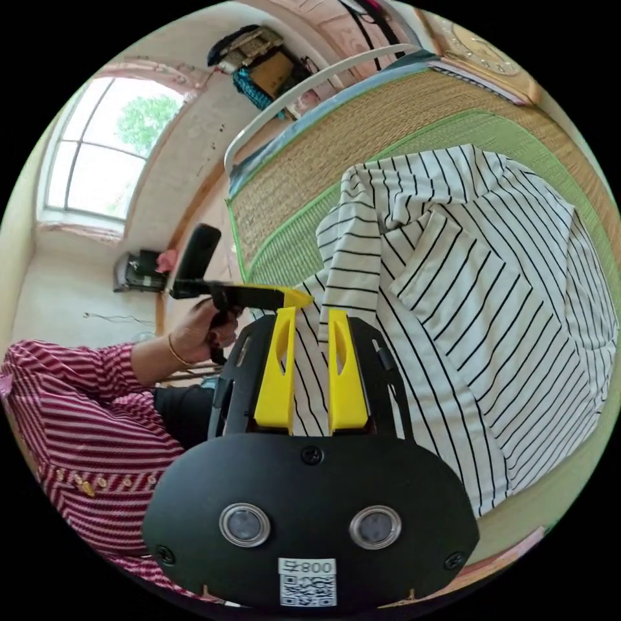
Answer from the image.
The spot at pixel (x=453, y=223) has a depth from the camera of 15.4 centimetres.
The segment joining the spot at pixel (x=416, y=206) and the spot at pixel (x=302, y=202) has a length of 20.5 centimetres.
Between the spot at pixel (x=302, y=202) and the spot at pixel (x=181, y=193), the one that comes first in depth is the spot at pixel (x=302, y=202).
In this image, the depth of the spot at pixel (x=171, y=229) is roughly 206.6 centimetres.
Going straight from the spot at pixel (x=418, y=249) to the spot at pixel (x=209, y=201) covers 251.9 centimetres.
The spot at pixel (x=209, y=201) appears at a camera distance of 178.5 centimetres.
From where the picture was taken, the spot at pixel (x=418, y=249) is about 18.6 centimetres away.
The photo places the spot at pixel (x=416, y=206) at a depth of 16.8 centimetres.
